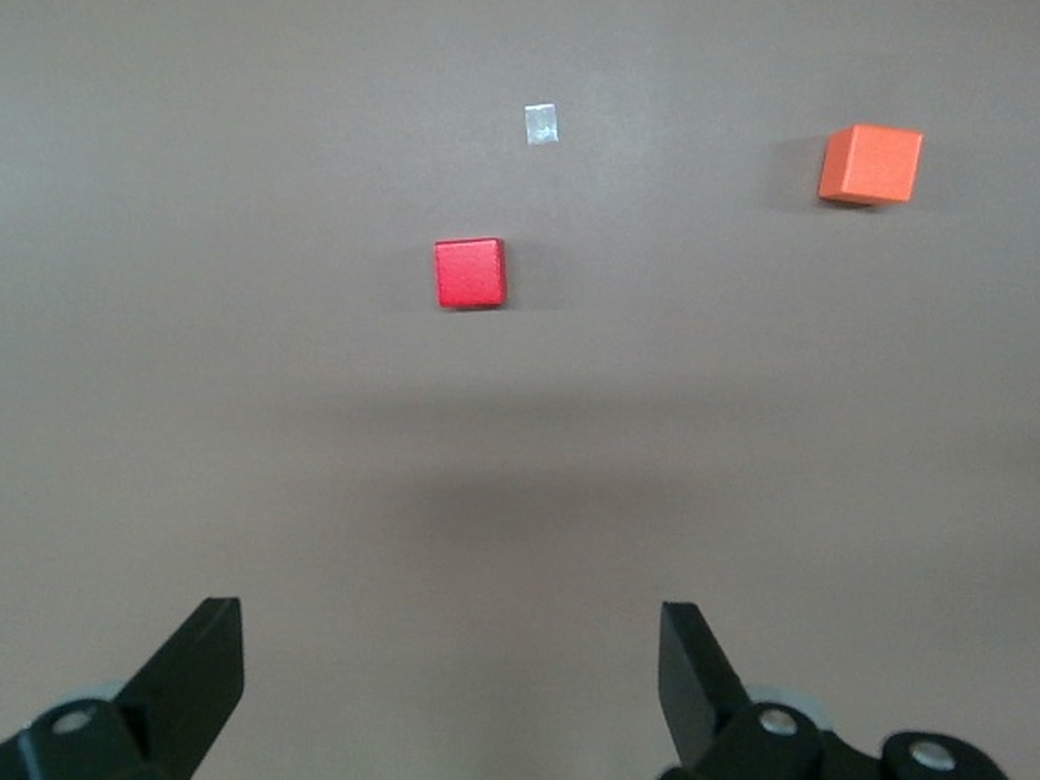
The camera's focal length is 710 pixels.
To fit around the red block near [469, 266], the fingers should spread 2.0 inches.
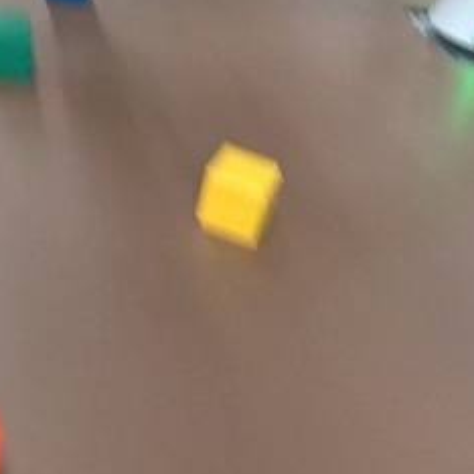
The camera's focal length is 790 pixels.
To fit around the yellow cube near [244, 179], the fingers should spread 2.3 inches.
